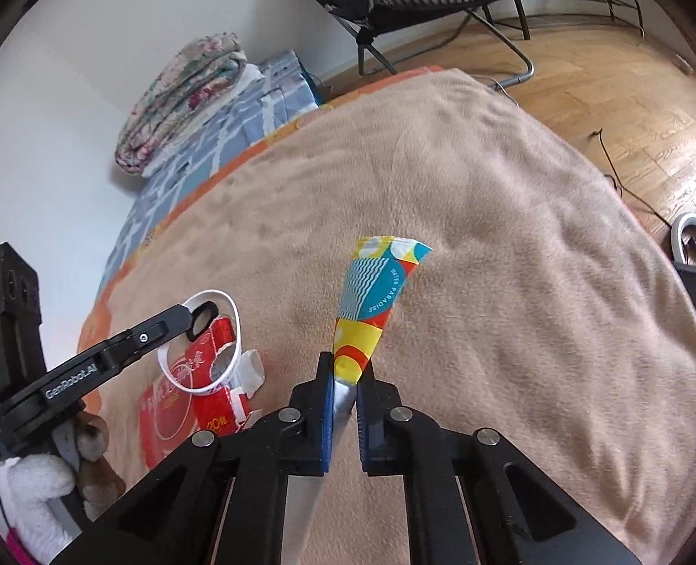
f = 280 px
<question>Identify whichever of the colourful wrapper at <373, 300> and the spot at pixel <186, 110> lies farther from the camera. Tell me briefly.</question>
<answer>I think the spot at pixel <186, 110>.</answer>
<question>Please report the distance between the lens and the spot at pixel <497, 415>. Use m. A rough figure will do. Tell me briefly.</question>
<answer>0.11 metres.</answer>
<question>Camera-to-spot at pixel <442, 259> range, in m? A rough figure will do. Tell me briefly.</question>
<answer>0.16 metres from the camera.</answer>
<question>Based on this photo, what's the distance between the spot at pixel <186, 110> and the colourful wrapper at <373, 300>, in m? A rough figure will do. Tell me briefly.</question>
<answer>roughly 1.23 metres</answer>
<question>For the spot at pixel <151, 238> and the spot at pixel <562, 313>, whose distance to the camera is larger? Tell me briefly.</question>
<answer>It's the spot at pixel <151, 238>.</answer>
<question>Would you say the spot at pixel <127, 217> sits under 0.4 metres away from the camera? Reply YES or NO.</question>
<answer>NO</answer>
<question>Let me know the depth of the spot at pixel <241, 485>. Use m. A rough figure will do. Tell me briefly.</question>
<answer>Roughly 0.05 metres.</answer>
<question>In three-dimensional space, how far apart are the spot at pixel <562, 313> and the spot at pixel <151, 238>, in m? A rough figure will do. Tell me briefly.</question>
<answer>Straight line: 0.62 metres.</answer>
